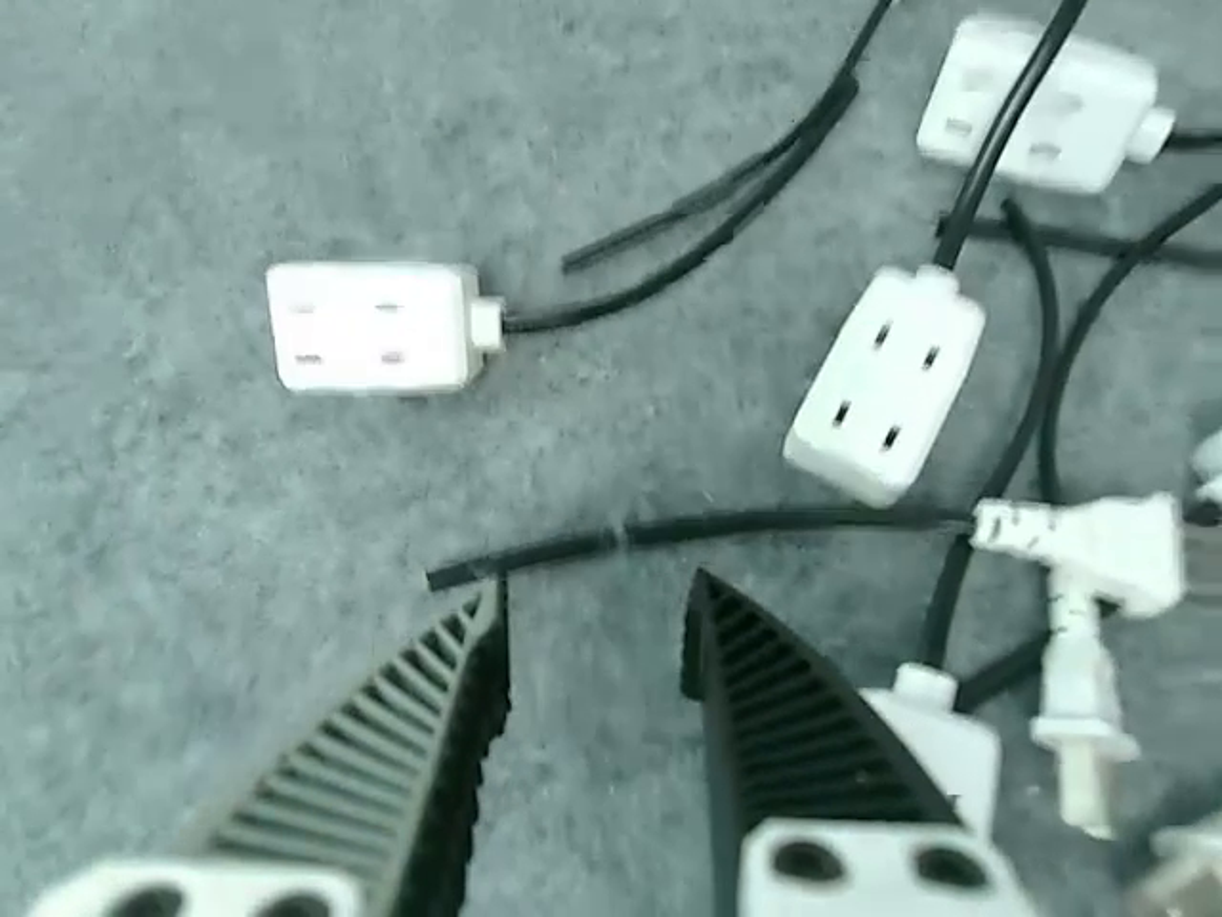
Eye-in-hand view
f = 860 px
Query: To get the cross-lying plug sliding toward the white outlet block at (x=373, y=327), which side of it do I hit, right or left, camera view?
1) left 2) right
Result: 2) right
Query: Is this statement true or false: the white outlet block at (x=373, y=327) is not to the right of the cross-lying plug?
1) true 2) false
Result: 1) true
